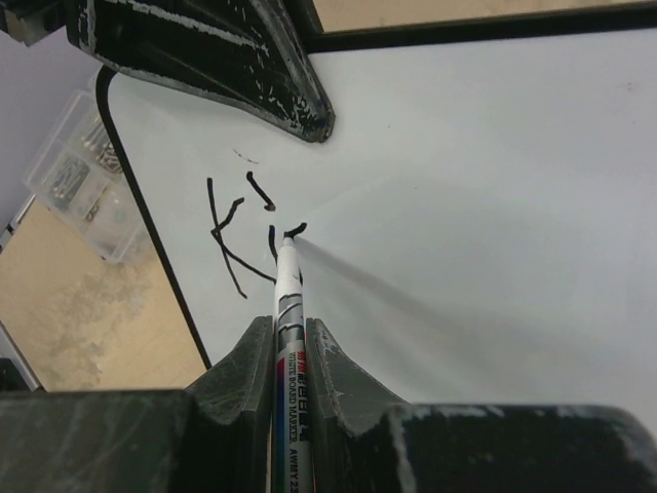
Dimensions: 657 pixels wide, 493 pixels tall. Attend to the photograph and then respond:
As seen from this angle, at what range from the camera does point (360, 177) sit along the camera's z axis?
0.16 m

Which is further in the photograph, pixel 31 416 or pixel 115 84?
pixel 115 84

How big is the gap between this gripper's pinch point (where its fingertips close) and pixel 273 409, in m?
0.04

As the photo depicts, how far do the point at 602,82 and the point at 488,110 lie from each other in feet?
0.09

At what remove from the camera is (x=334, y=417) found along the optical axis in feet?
0.22

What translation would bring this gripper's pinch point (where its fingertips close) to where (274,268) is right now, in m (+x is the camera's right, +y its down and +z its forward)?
(-0.013, -0.018, 0.057)

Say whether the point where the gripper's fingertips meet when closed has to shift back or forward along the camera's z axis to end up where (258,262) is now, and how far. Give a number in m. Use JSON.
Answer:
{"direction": "forward", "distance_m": 0.059}

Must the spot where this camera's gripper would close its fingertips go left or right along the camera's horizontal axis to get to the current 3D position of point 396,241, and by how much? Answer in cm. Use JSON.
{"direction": "right", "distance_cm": 3.8}

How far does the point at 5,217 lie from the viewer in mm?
591

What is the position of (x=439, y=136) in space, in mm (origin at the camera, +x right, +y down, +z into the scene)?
(35, -35, 143)

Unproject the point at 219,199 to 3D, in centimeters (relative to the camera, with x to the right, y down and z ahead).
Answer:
(-4.8, -2.0, 19.3)

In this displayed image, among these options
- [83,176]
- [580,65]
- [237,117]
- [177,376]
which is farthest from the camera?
[83,176]

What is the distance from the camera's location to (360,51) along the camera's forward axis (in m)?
0.14

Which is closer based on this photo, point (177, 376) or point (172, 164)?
point (172, 164)

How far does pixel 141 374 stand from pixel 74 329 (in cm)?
11.2

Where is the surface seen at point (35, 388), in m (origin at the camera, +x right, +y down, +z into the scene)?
(-0.326, 0.158, 0.466)

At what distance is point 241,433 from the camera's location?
59 mm

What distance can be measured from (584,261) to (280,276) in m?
0.10

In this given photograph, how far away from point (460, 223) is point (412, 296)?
1.56 inches

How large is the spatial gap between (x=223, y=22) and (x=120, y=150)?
9.4 centimetres

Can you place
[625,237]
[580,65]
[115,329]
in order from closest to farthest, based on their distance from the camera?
[580,65] → [625,237] → [115,329]

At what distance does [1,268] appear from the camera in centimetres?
54.0

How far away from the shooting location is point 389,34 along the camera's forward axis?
0.13m

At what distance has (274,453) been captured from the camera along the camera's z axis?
99 millimetres

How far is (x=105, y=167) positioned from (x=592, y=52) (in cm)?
50.1

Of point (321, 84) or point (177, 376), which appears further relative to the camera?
point (177, 376)

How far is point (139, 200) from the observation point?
214mm
